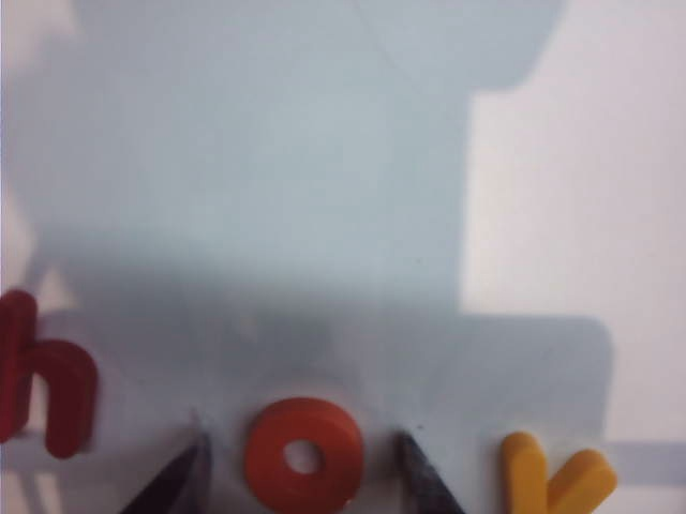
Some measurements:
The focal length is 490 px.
**Question:** What's the straight distance from the surface at (x=323, y=492) over to the surface at (x=626, y=185) in mm? Roughly is fine.
**Answer:** 84

**Question:** What's the depth to the surface at (x=626, y=185) in mm? Roughly is fine.
**Answer:** 90

**Question:** How far is the surface at (x=77, y=373) from where the picture was taken in mm? Roughly is fine.
**Answer:** 97

**Question:** How far does the surface at (x=136, y=171) lie from the point of view of this shot in mm? Roughly is fine.
**Answer:** 91

**Question:** In the actual world, the surface at (x=9, y=208) is how far from the surface at (x=200, y=322) in mm? Roughly is fine.
**Answer:** 42

**Question:** Looking at this photo, what's the depth of the surface at (x=9, y=208) in mm? Roughly is fine.
**Answer:** 93

**Question:** distance from the surface at (x=136, y=171) to the surface at (x=369, y=161) in mm? Roughly is fine.
**Answer:** 43

**Question:** What's the distance to the surface at (x=200, y=322) from the camera position in mm? Roughly is fine.
**Answer:** 98

